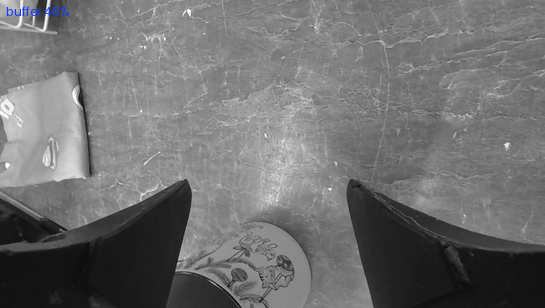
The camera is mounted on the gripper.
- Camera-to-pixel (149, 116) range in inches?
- 13.0 inches
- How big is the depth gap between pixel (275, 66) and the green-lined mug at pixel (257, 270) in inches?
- 2.3 inches
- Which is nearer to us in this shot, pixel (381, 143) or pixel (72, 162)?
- Pixel (381, 143)
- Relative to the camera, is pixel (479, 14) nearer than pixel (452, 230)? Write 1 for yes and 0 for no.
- 0
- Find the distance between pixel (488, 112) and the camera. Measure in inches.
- 7.9 inches
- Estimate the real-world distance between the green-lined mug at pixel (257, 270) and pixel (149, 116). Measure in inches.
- 9.0 inches
